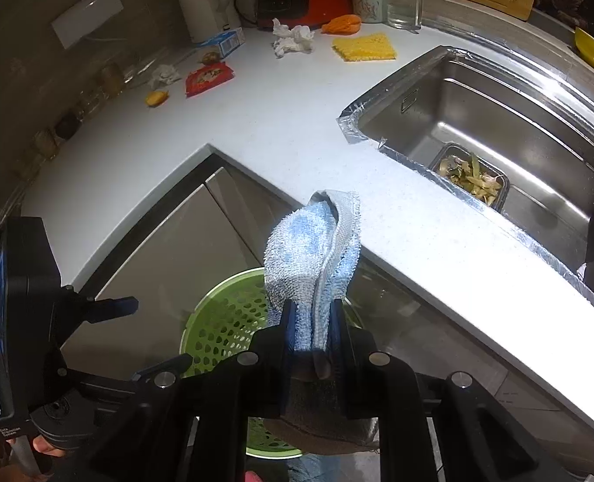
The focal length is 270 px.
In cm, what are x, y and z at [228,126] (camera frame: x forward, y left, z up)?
(31.1, 8.8, 14.5)

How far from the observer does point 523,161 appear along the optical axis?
0.400 m

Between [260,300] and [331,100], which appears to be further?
[260,300]

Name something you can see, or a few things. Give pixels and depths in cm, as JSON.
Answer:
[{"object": "basket", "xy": [221, 324], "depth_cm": 41.1}, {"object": "towel", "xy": [312, 254], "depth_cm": 13.5}, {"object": "yellow cloth", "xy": [365, 46], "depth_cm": 35.3}, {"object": "sink", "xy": [487, 127], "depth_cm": 42.8}]

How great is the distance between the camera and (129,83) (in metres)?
0.550

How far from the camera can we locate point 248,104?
32.8 cm

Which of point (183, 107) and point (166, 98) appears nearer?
point (183, 107)

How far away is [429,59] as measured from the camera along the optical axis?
1.111ft

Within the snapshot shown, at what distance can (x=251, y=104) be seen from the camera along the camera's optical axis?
32.7 centimetres

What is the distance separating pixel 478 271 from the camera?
0.173 m

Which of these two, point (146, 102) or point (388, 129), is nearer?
point (388, 129)

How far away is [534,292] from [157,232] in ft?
1.389

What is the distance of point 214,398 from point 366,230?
17.4 centimetres

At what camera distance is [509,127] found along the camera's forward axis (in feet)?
1.259

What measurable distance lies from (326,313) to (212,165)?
280 mm

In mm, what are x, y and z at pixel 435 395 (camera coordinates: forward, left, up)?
(63, -41, -47)

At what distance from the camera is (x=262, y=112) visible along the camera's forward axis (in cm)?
31.2

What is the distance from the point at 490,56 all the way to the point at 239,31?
1.795 ft
